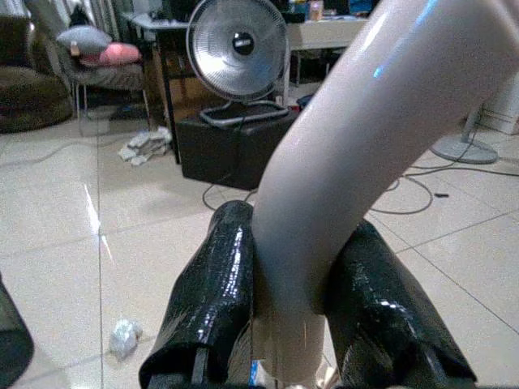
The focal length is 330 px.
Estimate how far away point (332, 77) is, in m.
0.07
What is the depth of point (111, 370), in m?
0.80
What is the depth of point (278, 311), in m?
0.08
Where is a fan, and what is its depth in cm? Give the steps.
Position in the image: (237, 40)
Edges: (190, 63), (285, 63)
Size in the image = 285 − 190 = 95 px
True size ≈ 39.0 cm
Distance from the camera = focal length × true size ÷ size in the image = 330 × 39.0 ÷ 95 = 135.5 cm
